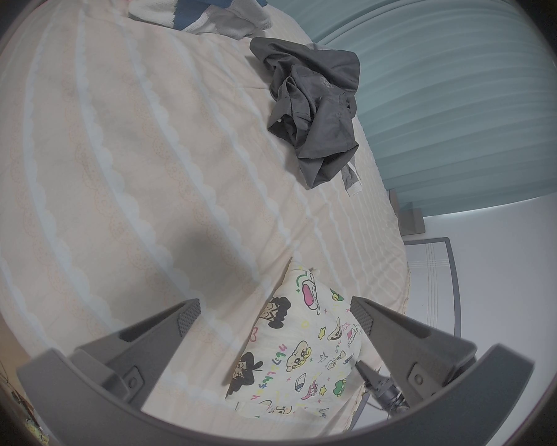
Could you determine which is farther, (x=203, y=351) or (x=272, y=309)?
(x=272, y=309)

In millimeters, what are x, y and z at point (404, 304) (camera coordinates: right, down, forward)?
(675, 432, 667)

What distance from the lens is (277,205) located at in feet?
0.808

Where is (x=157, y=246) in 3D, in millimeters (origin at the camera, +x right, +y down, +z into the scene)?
(-115, 23, 130)

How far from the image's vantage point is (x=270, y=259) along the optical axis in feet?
0.732

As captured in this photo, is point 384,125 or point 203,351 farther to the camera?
point 384,125

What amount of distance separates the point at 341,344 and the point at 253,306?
22.8 cm

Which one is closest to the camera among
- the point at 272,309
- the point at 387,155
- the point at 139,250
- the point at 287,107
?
the point at 139,250

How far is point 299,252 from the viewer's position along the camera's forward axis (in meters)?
0.269

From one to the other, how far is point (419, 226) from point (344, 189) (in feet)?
4.403

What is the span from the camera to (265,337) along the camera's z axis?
0.168 meters

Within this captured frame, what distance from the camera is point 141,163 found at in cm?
12.4

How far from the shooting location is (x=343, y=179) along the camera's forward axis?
462mm

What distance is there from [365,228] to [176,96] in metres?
0.624

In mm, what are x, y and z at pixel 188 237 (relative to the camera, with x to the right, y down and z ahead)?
(-93, 15, 152)

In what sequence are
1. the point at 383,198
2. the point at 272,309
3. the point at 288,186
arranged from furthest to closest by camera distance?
the point at 383,198, the point at 288,186, the point at 272,309

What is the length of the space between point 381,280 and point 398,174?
1.076 m

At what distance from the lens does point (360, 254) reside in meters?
0.481

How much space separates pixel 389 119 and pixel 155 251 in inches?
58.76

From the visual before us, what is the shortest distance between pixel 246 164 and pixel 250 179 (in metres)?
0.022

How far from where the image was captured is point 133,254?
0.368ft

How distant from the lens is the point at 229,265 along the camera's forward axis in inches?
7.07
